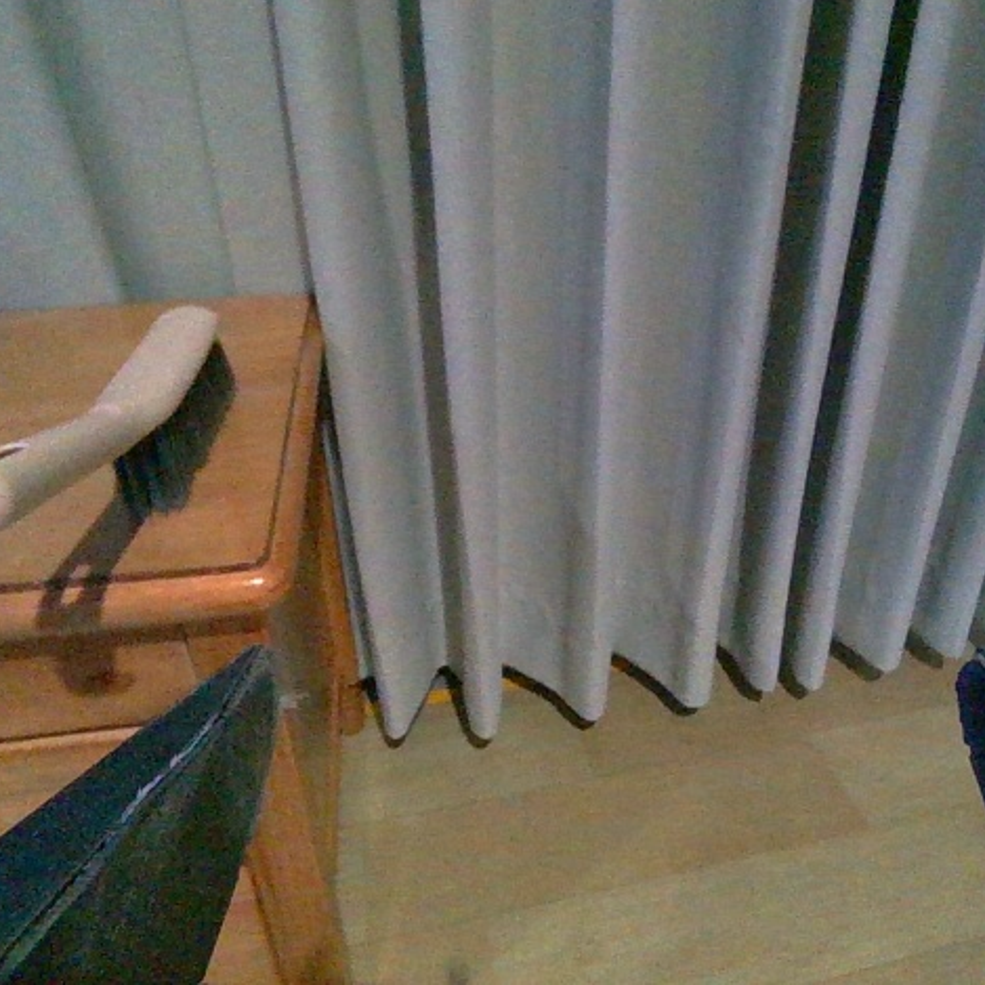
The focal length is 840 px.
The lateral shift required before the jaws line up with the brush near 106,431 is 21.0 cm left.
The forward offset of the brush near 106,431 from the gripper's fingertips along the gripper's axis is 26.8 cm.
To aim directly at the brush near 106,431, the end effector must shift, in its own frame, down.
